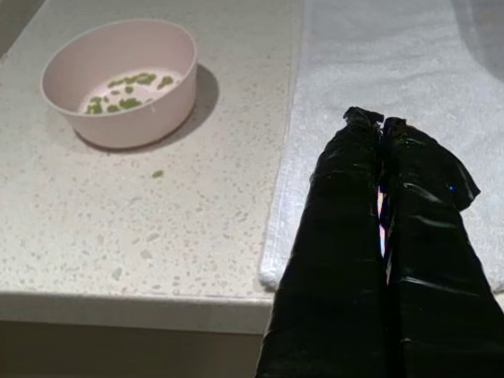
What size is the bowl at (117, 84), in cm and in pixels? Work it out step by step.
Actual size ≈ 12.2 cm
Opposite edges: (42, 84), (196, 84)
Size in pixels = 196 − 42 = 154 px
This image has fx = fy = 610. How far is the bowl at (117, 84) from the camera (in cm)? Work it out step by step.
Distance = focal length × actual size / size in pixels = 610 × 12.2 / 154 = 48.3 cm
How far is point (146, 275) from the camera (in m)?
0.39
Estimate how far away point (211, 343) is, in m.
0.44
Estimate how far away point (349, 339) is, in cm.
8.0
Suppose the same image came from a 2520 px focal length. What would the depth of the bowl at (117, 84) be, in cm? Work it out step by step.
Distance = focal length × actual size / size in pixels = 2520 × 12.2 / 154 = 199.6 cm
